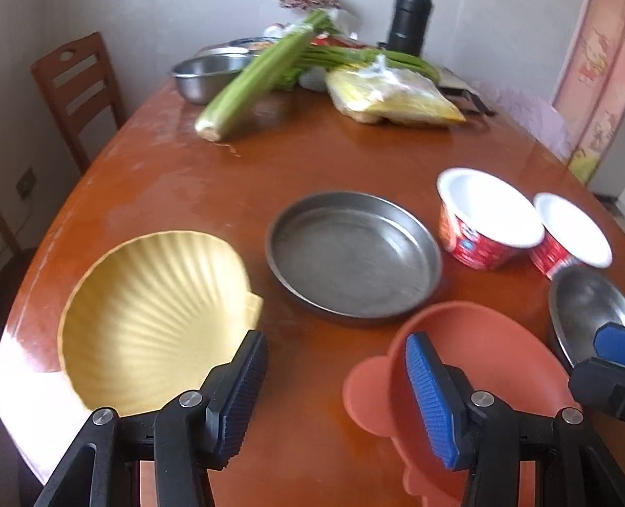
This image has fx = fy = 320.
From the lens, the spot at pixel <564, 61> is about 103 cm away.
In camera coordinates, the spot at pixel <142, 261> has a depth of 22 cm.
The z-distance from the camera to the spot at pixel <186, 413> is 7 cm.
